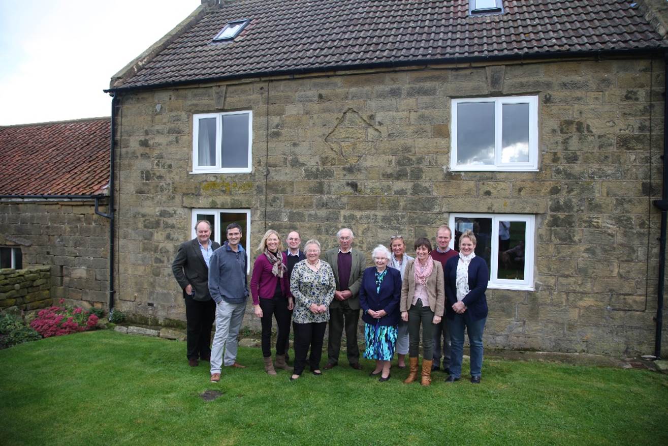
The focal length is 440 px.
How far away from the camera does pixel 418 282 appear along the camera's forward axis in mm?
5793

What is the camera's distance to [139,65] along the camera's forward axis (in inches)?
406

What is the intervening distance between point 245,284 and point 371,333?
1.92m

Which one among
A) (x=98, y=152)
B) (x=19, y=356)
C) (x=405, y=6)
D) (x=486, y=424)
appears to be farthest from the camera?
(x=98, y=152)

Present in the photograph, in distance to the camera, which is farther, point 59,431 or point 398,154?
point 398,154

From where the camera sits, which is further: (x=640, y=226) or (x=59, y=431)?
(x=640, y=226)

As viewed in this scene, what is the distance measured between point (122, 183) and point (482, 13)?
28.3 ft

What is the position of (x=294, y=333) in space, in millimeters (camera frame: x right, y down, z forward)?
(-530, 1501, 5980)

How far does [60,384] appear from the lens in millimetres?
6047

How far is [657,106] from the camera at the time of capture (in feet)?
23.5

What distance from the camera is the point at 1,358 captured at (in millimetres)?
7258

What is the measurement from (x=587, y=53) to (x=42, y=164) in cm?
1370

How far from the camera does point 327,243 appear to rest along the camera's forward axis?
8.56m

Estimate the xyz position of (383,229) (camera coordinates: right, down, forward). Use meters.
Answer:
(0.92, 0.12, 8.20)

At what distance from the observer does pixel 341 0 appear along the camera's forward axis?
10992 mm

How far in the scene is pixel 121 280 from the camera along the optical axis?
1003 cm

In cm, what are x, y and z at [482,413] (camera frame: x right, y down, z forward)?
(169, 216, 501)

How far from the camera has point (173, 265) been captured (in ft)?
20.9

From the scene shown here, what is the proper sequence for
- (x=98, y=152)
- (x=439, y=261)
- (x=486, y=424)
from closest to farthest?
(x=486, y=424) → (x=439, y=261) → (x=98, y=152)

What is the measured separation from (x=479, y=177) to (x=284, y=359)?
4518 millimetres

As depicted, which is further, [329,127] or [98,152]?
[98,152]

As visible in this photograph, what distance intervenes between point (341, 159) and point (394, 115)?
4.21 feet

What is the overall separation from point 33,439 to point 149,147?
6569 mm
